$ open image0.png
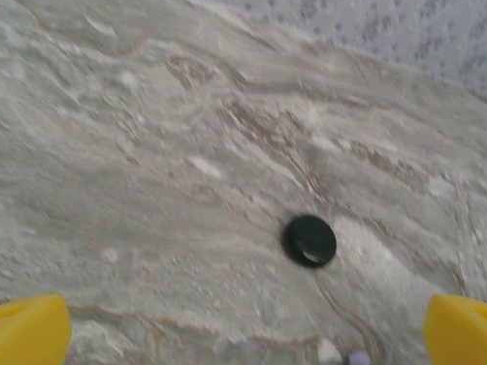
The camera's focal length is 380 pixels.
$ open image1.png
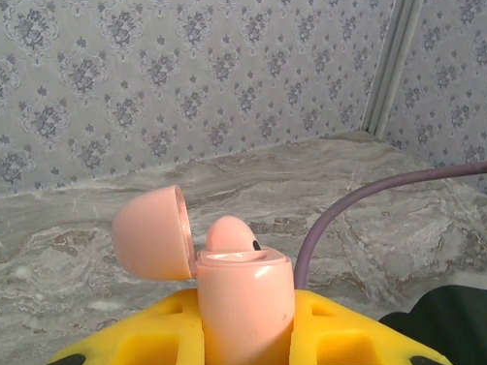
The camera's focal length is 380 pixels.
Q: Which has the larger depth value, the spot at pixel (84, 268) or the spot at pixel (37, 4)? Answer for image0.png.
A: Looks like the spot at pixel (37, 4).
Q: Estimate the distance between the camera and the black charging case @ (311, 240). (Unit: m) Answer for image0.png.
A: About 0.321 m.
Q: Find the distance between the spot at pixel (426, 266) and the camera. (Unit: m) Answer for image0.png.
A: Somewhere near 0.396 m.
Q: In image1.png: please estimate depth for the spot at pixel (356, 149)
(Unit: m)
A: It's roughly 0.812 m from the lens.
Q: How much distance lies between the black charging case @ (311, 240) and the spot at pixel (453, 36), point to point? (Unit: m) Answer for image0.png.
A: About 0.498 m.
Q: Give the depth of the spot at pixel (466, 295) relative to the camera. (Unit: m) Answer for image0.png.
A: The camera is 0.399 m from the spot at pixel (466, 295).
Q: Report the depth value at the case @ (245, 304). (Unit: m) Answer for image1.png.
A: Roughly 0.071 m.
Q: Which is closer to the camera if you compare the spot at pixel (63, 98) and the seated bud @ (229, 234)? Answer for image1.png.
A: The seated bud @ (229, 234) is nearer.
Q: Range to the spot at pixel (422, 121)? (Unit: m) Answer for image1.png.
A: Depth: 0.850 m.
